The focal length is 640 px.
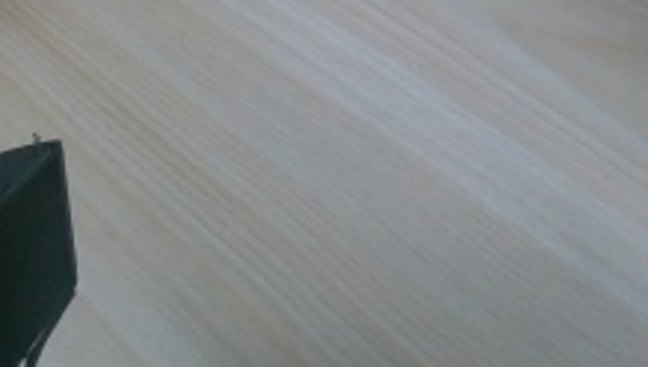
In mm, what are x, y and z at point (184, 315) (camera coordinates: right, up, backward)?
(-33, -31, -158)

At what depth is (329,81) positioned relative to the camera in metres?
0.186

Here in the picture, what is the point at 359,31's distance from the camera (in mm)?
194

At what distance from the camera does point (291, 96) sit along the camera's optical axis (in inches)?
7.25

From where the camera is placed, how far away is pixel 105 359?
15.4cm

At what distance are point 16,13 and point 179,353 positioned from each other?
0.409ft

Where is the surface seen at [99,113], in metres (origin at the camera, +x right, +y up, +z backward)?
(-0.065, 0.020, -0.184)

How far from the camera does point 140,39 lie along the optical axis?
19.5 cm

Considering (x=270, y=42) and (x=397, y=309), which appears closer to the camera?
(x=397, y=309)

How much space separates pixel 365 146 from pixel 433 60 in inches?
1.39

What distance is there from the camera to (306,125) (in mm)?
180

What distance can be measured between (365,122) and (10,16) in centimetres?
12.1

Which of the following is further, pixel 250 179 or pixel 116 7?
pixel 116 7

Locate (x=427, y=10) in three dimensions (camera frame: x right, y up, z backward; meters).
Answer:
(0.032, 0.054, -0.196)

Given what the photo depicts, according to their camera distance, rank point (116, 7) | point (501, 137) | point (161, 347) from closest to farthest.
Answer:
point (161, 347), point (501, 137), point (116, 7)

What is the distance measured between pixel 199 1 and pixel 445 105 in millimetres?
85

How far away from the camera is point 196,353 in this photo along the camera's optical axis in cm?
15.4

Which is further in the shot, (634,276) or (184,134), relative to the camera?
(184,134)

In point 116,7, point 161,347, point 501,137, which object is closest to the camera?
point 161,347

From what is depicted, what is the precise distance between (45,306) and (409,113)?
0.392 feet

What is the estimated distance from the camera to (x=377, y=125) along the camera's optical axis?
0.586 ft

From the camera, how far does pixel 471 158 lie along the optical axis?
17.3 cm

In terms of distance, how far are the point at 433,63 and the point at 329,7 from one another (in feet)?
0.124
